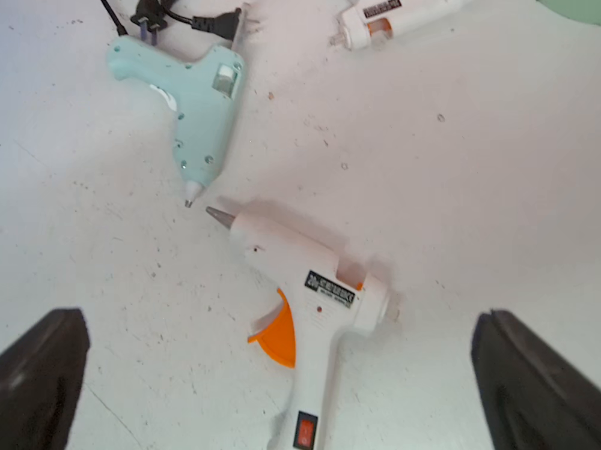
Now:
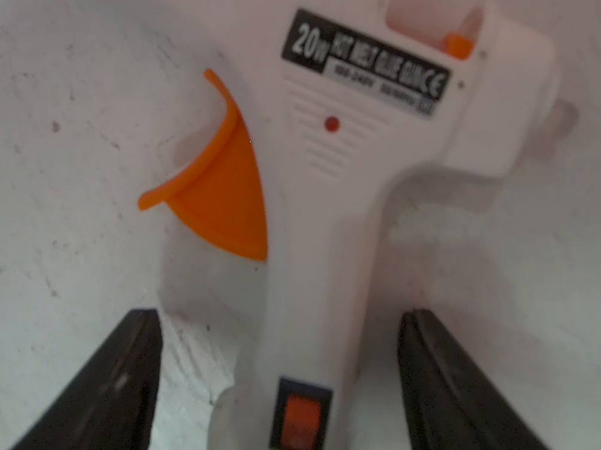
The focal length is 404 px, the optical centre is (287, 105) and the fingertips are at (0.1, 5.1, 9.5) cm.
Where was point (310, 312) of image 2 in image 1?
[310, 382]
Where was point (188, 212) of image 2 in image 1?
[263, 346]
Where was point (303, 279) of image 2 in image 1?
[308, 368]
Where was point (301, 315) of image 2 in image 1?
[307, 383]
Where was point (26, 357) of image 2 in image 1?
[174, 429]
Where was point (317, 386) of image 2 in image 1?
[312, 414]
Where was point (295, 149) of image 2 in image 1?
[307, 318]
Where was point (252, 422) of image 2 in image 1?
[286, 435]
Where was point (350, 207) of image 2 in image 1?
[324, 341]
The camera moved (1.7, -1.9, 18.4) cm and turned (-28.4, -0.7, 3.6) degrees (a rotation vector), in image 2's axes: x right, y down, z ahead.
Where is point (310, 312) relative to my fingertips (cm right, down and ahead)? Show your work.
Same point in image 1: (310, 382)
Lens distortion: small, but non-square pixels can throw off triangulation
Estimated depth: about 8.0 cm
Right of the camera: about 0.5 cm
Down from the camera: about 3.8 cm
From the fingertips = (right, down, depth) - fingertips = (0.5, 3.8, 8.0) - (0.1, 5.1, 9.5) = (0.4, -1.3, -1.5) cm
Is that point where the fingertips would close? maybe
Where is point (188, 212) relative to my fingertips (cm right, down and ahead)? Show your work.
Same point in image 1: (263, 346)
Lens distortion: small
Corrected for the turn = (263, 346) rotated by (28.4, 0.7, -3.6) degrees = (278, 123)
Shift in x = 278 - 188 = 90 px
Pixels from centre = 278 - 287 = -9 px
Depth = (focal length * move right - pixels from centre * move ahead) / shift = (404 * 1.7 - (-9) * 18.4) / 90 = (686.8 - (-165.6)) / 90 = 852.4 / 90 = 9.5 cm
Right of the camera = (x - centre x) * depth / focal length = (188 - 287) * 9.5 / 404 = -2.3 cm
Down from the camera = (y - centre y) * depth / focal length = (212 - 105) * 9.5 / 404 = 2.5 cm
From the fingertips = (right, down, depth) - fingertips = (-2.3, 2.5, 9.5) - (0.1, 5.1, 9.5) = (-2.4, -2.6, 0.0) cm
Is that point where the fingertips would close? no
